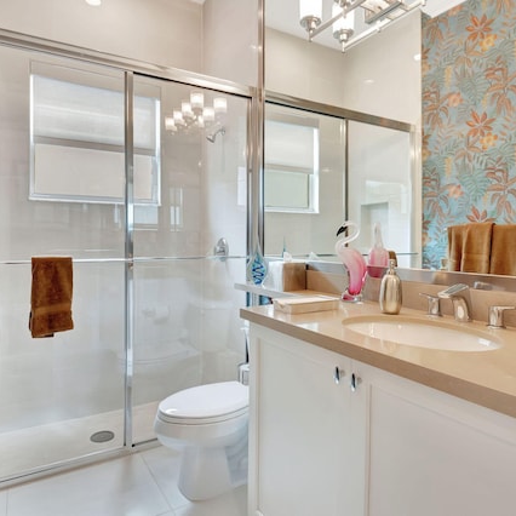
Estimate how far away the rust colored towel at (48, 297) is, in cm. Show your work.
Opposite edges: (50, 256), (50, 337)
Real size ≈ 40.1 cm
Size in the image = 337 − 256 = 81 px
Focal length ≈ 390 px
Depth = focal length × real size / size in the image = 390 × 40.1 / 81 = 193.1 cm
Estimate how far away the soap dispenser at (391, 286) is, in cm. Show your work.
Opposite edges: (390, 258), (390, 315)
Real size ≈ 19.5 cm
Size in the image = 315 − 258 = 57 px
Depth = focal length × real size / size in the image = 390 × 19.5 / 57 = 133.4 cm
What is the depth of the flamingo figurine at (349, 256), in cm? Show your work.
Opposite edges: (346, 221), (356, 301)
Real size ≈ 33.2 cm
Size in the image = √((356 − 346)² + (301 − 221)²) = 81 px
Depth = focal length × real size / size in the image = 390 × 33.2 / 81 = 159.9 cm
